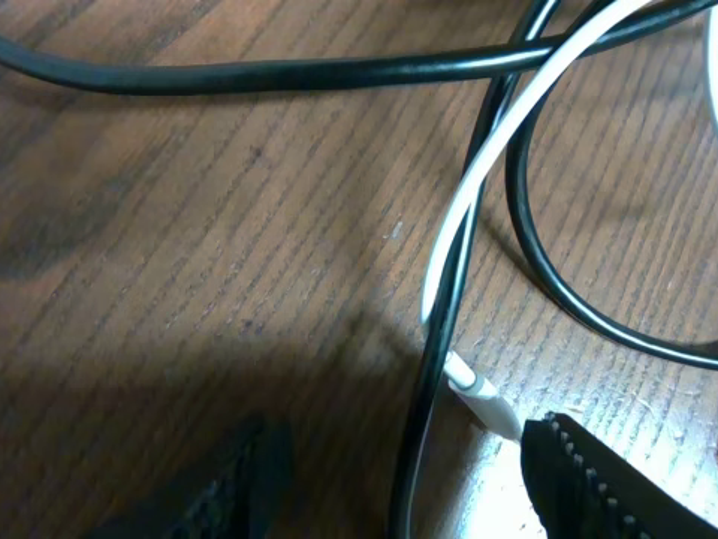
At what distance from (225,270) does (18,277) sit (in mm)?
38

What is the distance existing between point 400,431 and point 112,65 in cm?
10.2

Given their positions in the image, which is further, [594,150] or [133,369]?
[594,150]

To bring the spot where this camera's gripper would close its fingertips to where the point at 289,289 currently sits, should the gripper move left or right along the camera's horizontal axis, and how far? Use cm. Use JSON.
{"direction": "left", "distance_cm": 2.4}

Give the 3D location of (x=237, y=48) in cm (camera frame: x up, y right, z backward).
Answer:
(5.2, -2.8, -11.7)

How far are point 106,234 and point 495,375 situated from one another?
8.9 cm

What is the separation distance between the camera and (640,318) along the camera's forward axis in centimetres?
12.0

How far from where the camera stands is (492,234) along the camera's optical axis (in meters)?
0.118

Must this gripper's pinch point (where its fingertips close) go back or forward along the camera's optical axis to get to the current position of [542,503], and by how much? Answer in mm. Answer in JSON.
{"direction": "back", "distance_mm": 21}

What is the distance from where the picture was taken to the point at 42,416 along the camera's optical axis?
9.7cm

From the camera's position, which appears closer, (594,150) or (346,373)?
(346,373)

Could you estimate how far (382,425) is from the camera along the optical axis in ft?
0.345

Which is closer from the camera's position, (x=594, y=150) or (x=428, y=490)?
(x=428, y=490)

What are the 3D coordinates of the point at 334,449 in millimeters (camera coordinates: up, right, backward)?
(-38, -5, -103)

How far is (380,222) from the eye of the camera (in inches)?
4.48

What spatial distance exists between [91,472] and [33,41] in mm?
90

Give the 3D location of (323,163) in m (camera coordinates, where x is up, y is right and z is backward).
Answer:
(0.024, -0.008, -0.115)

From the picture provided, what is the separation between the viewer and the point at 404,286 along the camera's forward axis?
0.367 feet

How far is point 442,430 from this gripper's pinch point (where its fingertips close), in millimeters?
15

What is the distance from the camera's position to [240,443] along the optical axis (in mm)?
79

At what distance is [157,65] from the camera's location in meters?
0.113

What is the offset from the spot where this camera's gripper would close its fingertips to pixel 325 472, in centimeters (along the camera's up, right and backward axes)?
(-0.8, -1.6, -0.7)

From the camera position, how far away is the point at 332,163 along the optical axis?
0.377 feet

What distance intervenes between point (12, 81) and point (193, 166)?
39 millimetres
